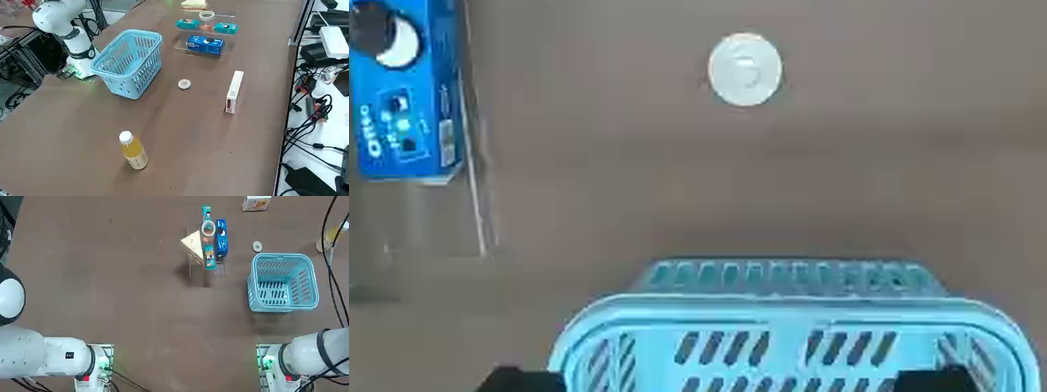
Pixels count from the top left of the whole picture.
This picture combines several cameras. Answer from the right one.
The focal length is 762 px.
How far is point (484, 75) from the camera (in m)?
0.624
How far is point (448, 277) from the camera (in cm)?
65.8
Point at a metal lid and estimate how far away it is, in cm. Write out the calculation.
Pixel: (744, 71)
Edge pixels: (745, 32), (745, 107)
Size in pixels = 107 - 32 = 75 px
Physical size ~ 6.0 cm
Depth = focal length * physical size / size in pixels = 762 * 6.0 / 75 = 61.0 cm
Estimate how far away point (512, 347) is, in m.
0.672
